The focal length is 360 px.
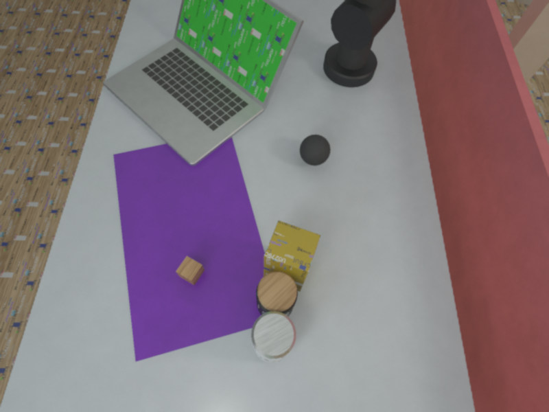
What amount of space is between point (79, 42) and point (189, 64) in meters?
1.465

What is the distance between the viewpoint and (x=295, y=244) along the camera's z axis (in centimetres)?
57.5

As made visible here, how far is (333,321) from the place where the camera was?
65.6 cm

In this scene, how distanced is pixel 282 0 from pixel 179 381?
1.010 metres

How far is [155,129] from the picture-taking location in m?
0.814

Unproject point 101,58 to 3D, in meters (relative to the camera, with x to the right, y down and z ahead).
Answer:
(-0.923, -0.787, 1.924)

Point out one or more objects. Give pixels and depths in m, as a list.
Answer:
- laptop (209, 73): 0.892 m
- box (291, 252): 0.569 m
- block (190, 270): 0.652 m
- can (273, 336): 0.523 m

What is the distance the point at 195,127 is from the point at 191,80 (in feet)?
0.470

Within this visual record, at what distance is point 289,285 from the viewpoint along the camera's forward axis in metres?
0.580

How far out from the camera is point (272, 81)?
814mm

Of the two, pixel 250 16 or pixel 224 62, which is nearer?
pixel 250 16

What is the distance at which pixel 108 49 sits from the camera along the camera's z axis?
1952 mm

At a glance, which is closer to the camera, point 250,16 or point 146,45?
point 250,16

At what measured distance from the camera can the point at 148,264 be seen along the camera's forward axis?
2.261 ft

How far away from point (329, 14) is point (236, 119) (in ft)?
1.524

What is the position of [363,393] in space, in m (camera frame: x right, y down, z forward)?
(0.149, 0.314, 0.606)

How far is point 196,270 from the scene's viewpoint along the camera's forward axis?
652 millimetres

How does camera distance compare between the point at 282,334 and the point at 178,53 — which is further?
the point at 178,53
